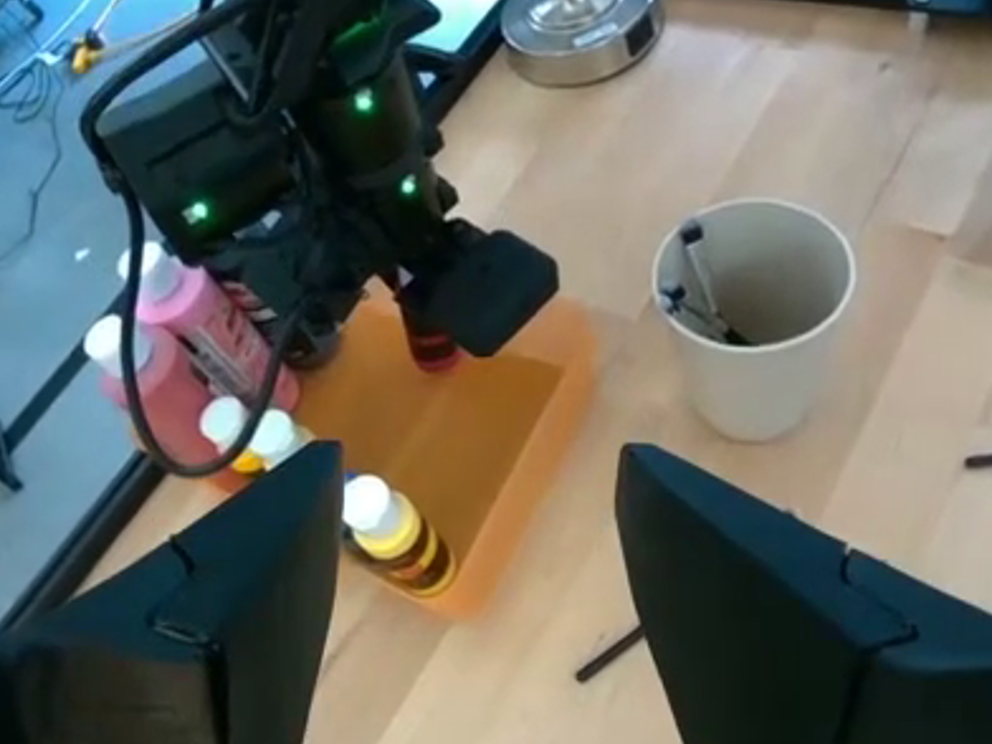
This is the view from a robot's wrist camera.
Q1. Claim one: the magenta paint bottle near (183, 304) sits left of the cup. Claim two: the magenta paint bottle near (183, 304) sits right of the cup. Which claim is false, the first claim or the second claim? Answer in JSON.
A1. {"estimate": "the second claim"}

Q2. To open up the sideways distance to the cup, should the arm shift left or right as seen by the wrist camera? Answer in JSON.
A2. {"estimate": "left"}

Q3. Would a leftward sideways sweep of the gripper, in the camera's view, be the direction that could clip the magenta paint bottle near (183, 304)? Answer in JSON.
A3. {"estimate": "yes"}

